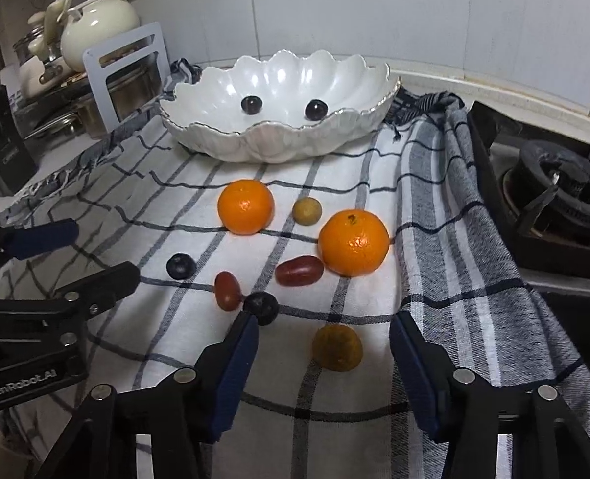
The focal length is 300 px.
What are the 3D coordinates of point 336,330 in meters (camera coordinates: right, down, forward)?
(0.022, 0.049, 0.158)

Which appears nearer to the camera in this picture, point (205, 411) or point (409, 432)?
point (205, 411)

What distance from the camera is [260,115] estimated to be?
15.09 inches

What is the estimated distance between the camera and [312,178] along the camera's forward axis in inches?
11.17

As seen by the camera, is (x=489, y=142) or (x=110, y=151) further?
(x=110, y=151)

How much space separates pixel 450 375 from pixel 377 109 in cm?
24.4

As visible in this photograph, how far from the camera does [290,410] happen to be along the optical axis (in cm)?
14.6

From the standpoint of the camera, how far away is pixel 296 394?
0.152 meters

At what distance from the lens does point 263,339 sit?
0.178m

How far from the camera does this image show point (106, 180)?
13.19 inches

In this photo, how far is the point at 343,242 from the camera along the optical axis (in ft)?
0.609

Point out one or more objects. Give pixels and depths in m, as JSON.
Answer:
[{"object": "small tan fruit", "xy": [307, 211], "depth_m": 0.232}, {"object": "gas stove", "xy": [564, 197], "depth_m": 0.162}, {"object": "white scalloped bowl", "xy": [270, 144], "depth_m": 0.244}, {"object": "white rack", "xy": [96, 83], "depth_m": 0.340}, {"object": "yellow-brown fruit", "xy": [336, 346], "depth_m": 0.152}]

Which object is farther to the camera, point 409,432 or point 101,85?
point 101,85

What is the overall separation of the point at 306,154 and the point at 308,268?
0.422 ft

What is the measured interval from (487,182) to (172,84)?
513mm

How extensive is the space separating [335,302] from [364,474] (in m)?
0.109

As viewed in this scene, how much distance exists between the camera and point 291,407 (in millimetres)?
147

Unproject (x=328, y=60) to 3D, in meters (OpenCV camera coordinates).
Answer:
(0.045, -0.271, 0.399)
